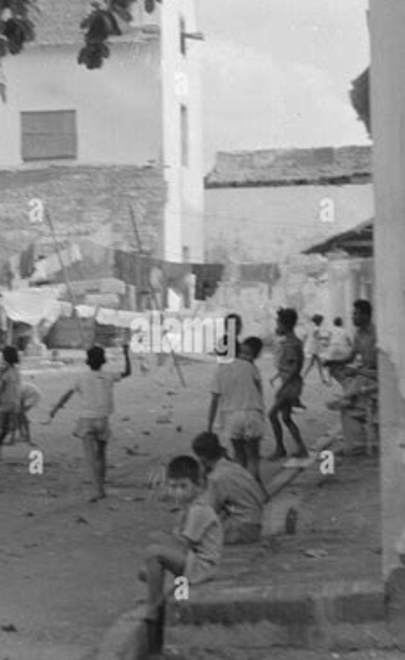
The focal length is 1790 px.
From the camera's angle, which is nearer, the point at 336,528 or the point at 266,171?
the point at 336,528

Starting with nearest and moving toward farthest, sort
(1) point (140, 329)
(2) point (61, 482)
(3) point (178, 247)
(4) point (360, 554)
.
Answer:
(4) point (360, 554) → (2) point (61, 482) → (1) point (140, 329) → (3) point (178, 247)

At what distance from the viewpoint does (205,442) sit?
10330 millimetres

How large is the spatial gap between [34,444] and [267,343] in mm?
18274

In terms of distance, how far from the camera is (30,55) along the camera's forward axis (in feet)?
123

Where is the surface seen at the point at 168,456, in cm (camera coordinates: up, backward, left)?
(-124, -1742, 33)

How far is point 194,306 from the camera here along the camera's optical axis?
118ft

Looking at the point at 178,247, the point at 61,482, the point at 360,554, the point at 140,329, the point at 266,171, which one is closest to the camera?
the point at 360,554

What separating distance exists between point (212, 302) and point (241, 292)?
1614mm

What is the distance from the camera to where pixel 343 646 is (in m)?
8.24

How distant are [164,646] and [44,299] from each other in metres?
23.6

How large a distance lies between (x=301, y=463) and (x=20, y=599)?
584 cm

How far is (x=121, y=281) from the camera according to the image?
33.2 meters

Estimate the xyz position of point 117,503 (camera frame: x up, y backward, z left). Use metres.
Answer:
(-1.40, -14.33, 0.68)

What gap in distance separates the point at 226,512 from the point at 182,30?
101 ft

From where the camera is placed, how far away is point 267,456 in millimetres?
17229

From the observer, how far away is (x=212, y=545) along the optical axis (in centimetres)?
879

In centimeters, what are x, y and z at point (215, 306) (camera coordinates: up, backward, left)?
(50, -3785, -28)

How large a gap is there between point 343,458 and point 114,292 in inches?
684

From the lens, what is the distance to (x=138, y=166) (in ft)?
123

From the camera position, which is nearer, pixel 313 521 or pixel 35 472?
pixel 313 521

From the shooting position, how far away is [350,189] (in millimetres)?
47612
